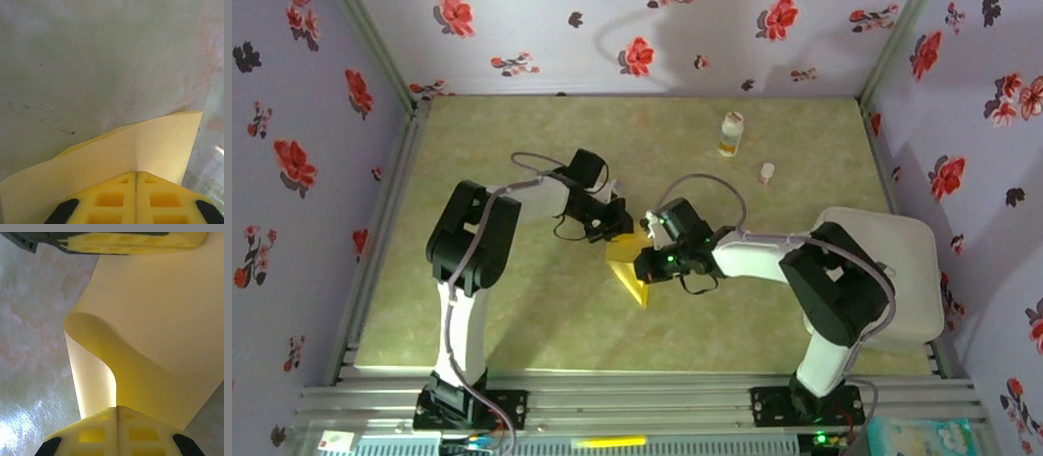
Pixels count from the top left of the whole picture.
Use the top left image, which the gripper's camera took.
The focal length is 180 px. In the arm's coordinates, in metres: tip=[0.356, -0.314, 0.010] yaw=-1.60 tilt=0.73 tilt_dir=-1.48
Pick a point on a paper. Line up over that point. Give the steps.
Paper: at (125, 154)
Where the gripper would land: (136, 169)
Offset right in the picture: about -0.009 m
Offset up in the picture: about 0.016 m
Picture right, in the arm's axes = (cos(yaw), sin(yaw)) = (cos(-1.60), sin(-1.60)) = (-0.029, -1.000)
Picture up, in the arm's axes = (-sin(yaw), cos(yaw)) = (1.000, -0.029)
Move = offset right * picture right + offset up * picture up = -0.009 * (-0.029, -1.000) + 0.016 * (1.000, -0.029) = (0.016, 0.009) m
Goal = tip + move = (0.356, -0.314) + (0.016, 0.009) = (0.372, -0.305) m
Distance to move = sqrt(0.016^2 + 0.009^2) = 0.018 m
Lined up before moving (within 0.02 m)? 0.018 < 0.02, so yes
